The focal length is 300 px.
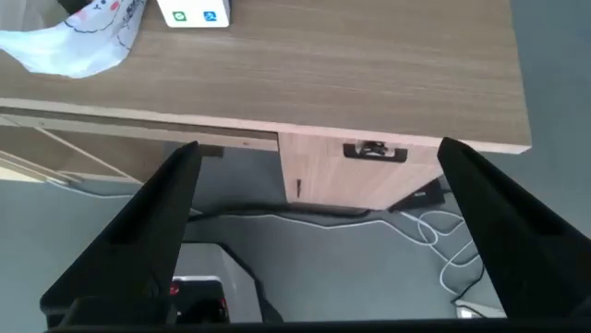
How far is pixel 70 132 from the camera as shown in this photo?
0.686m

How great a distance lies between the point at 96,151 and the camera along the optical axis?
0.779m

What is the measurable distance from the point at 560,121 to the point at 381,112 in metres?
1.309

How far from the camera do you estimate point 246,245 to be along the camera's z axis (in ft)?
3.449

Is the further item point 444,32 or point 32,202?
point 32,202

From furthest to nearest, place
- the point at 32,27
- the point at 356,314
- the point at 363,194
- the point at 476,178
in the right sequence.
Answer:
the point at 356,314
the point at 363,194
the point at 32,27
the point at 476,178

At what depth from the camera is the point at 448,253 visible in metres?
1.078

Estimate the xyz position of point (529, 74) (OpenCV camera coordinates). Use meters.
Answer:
(1.040, -0.403, 1.330)

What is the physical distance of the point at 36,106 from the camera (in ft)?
1.380

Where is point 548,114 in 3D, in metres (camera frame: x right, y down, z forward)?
(1.072, -0.216, 1.266)

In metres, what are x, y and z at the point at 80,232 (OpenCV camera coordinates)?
(-0.722, 0.227, 1.012)

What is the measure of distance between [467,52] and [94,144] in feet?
2.782

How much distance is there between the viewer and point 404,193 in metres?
0.775

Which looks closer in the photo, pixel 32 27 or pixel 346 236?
pixel 32 27

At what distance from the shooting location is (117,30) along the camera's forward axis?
0.405 meters

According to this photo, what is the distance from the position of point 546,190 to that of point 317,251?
2.992 feet

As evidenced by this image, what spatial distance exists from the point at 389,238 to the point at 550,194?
0.655m

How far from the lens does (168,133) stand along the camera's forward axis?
19.73 inches

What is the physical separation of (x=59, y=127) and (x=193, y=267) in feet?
1.559

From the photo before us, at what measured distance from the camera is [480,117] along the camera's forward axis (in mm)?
419

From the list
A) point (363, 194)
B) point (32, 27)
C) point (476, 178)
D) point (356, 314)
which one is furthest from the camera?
point (356, 314)

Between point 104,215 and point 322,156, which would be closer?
point 322,156

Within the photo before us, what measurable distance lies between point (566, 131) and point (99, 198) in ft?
6.022
